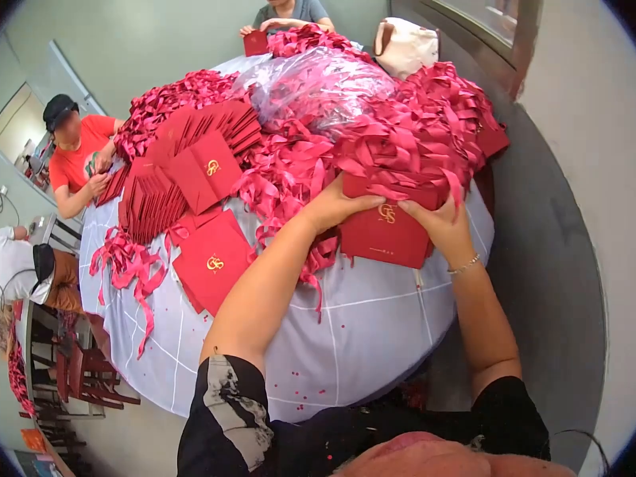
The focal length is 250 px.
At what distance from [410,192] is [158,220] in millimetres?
531

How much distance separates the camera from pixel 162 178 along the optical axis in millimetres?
495

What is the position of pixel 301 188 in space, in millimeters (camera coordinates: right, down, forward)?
(-32, -95, 457)

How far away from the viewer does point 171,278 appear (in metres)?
0.45

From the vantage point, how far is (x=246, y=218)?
48.2cm

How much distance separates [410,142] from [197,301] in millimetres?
450

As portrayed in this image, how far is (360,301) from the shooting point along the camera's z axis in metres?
0.38

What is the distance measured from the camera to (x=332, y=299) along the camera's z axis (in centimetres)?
38.7

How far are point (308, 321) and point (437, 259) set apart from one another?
0.789ft

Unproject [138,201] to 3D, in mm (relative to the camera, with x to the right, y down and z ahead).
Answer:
(-431, -89, 467)

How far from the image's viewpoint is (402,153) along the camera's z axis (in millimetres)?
282

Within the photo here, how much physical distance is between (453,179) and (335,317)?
0.884 ft

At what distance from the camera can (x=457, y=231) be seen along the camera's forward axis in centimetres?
29.0

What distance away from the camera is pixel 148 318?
16.47 inches

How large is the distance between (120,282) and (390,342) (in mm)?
618

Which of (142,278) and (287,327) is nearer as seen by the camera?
(287,327)

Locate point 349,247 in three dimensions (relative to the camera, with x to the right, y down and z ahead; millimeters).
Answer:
(53, 15, 413)

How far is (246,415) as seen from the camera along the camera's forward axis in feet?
0.61

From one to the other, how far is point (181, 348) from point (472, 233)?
0.60 m
